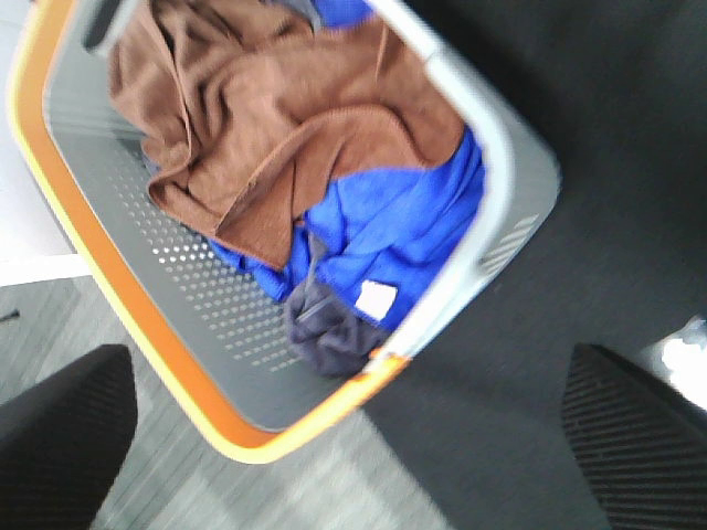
Prompt: If I'm looking through this camera, how far away is the spot at (209, 411), in cm? Round it.
Response: About 35 centimeters from the camera.

Prompt: If I'm looking through this camera, how far away is the blue cloth @ (402, 222), in cm? Round it.
Response: About 38 centimeters from the camera.

Prompt: If I'm looking through this camera, how far away is the spot at (603, 76), in cm? Round it.
Response: About 38 centimeters from the camera.

Prompt: If I'm looking through this camera, how far away is the spot at (162, 183), in cm? Round it.
Response: About 47 centimeters from the camera.

Prompt: If I'm looking through this camera, how far away is the spot at (114, 281), in cm? Round it.
Response: About 39 centimeters from the camera.

